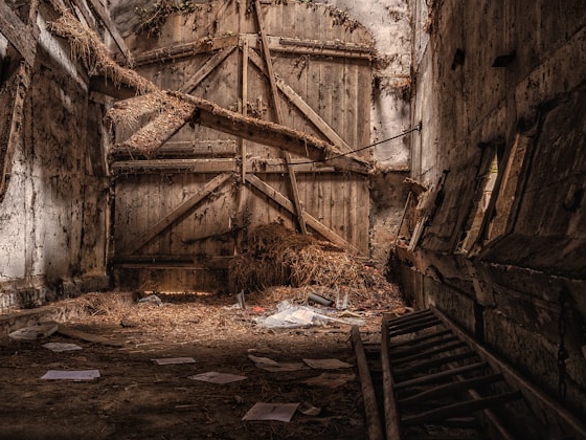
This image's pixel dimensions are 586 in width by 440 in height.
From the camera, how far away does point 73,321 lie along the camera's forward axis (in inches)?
270

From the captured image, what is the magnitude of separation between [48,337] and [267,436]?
3.41 metres

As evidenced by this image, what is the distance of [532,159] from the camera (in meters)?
2.96

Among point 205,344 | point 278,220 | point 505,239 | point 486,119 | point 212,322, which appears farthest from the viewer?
point 278,220

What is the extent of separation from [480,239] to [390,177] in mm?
6533

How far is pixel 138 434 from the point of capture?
2900 millimetres

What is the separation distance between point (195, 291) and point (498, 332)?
23.3ft

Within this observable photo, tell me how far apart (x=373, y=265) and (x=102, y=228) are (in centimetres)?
473

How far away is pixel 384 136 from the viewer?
391 inches

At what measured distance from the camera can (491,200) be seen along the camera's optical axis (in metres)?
3.43

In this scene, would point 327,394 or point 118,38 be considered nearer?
point 327,394

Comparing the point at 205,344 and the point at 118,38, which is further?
the point at 118,38

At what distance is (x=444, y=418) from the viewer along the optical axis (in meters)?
2.69

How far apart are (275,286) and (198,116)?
307cm

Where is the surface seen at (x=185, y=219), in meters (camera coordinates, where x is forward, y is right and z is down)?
(9.88, -1.94, -0.01)

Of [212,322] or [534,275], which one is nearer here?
[534,275]

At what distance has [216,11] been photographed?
390 inches

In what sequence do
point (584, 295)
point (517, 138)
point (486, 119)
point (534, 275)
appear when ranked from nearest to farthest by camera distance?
point (584, 295) → point (534, 275) → point (517, 138) → point (486, 119)

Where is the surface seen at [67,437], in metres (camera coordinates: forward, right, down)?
(2.78, -1.15, 1.11)

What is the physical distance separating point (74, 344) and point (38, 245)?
2.83 meters

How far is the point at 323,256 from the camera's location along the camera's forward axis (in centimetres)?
897

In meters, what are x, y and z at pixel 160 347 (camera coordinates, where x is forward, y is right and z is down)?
(5.27, -1.27, 1.21)

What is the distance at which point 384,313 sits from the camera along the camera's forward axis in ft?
24.5
